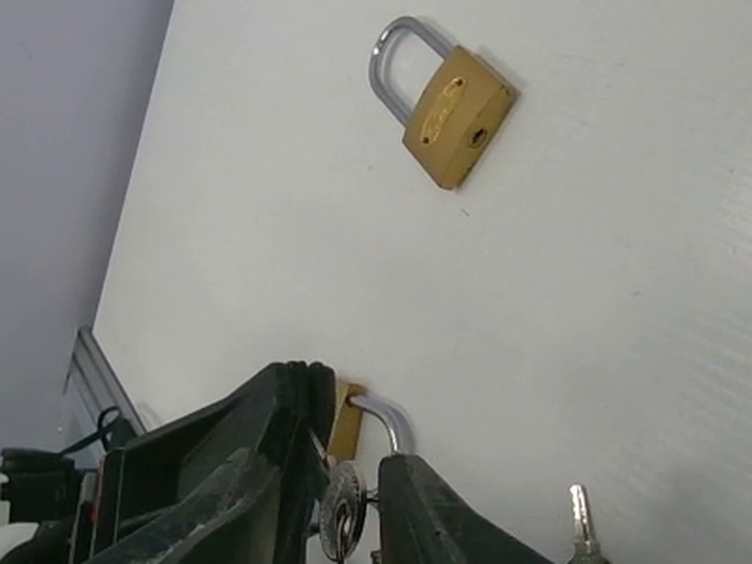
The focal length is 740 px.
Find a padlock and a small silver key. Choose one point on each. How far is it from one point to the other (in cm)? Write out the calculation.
Padlock: pixel (463, 106), depth ≈ 35.0 cm
Small silver key: pixel (593, 559), depth ≈ 28.7 cm
Gap across the image ≈ 20.3 cm
Depth gap = 35.0 - 28.7 = 6.3 cm
Total distance = sqrt(gap across the image^2 + depth gap^2) = sqrt(20.3^2 + 6.3^2) = 21.3 cm
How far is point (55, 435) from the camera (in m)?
0.919
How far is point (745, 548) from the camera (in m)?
0.244
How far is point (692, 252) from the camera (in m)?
0.268
